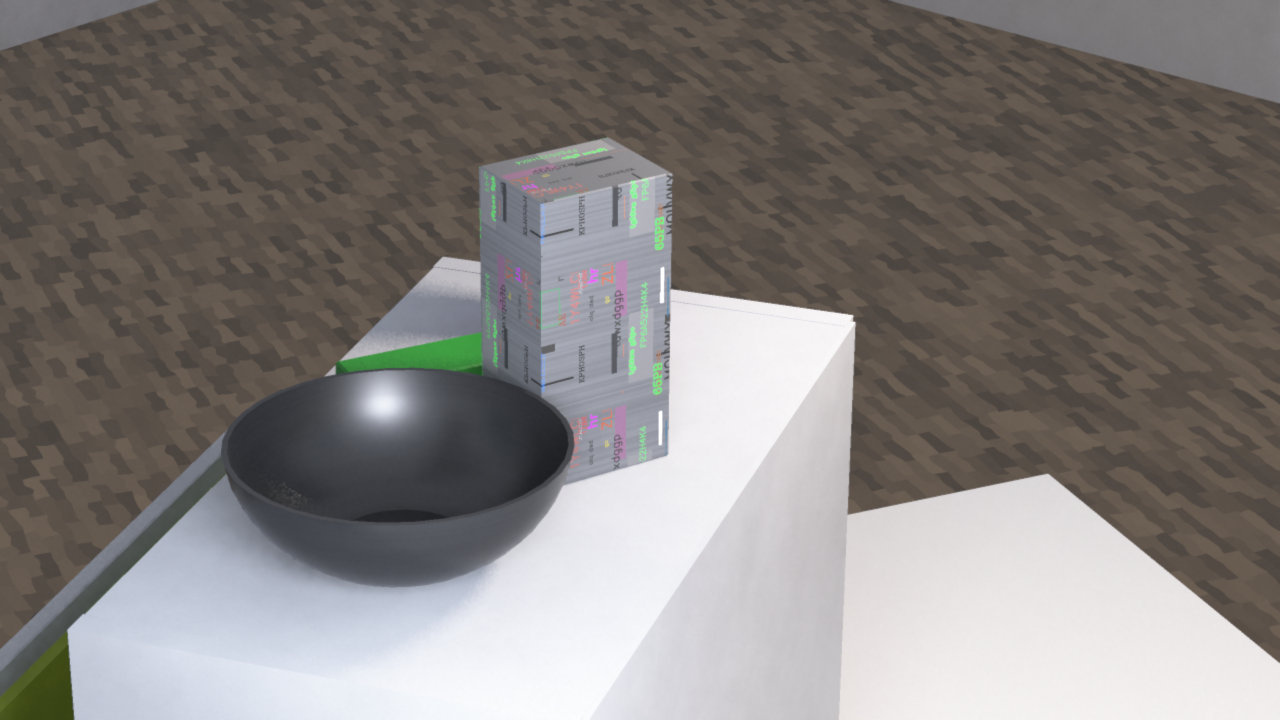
How far does the camera sit from the box seen at x=582, y=294?
Answer: 1.64 m.
Give the depth of the bowl seen at x=398, y=472 relative to the camera.
Answer: 1.66 m.
Between the point at x=694, y=619 and the point at x=90, y=133, what's closest to the camera?
Answer: The point at x=694, y=619.
